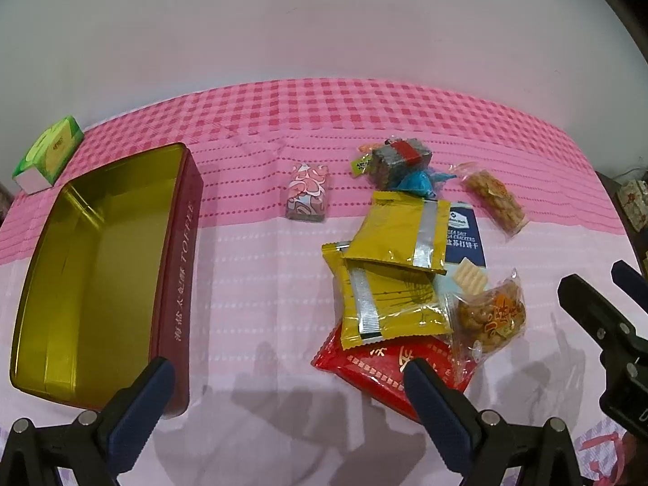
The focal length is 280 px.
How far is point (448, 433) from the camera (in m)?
0.065
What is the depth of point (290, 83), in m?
0.353
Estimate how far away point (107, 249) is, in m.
0.244
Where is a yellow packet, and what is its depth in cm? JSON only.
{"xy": [402, 230], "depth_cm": 18.3}
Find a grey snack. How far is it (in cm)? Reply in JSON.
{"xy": [387, 170], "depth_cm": 21.8}
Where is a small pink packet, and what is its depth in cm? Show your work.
Pixel: (307, 187)
Edges: (287, 190), (326, 194)
Apparent size = sqrt((326 - 287)^2 + (194 - 190)^2) = 39 px
Physical size: about 3.2 cm
Distance from the camera = focal length * physical size / apparent size = 280 * 3.2 / 39 = 23.0 cm
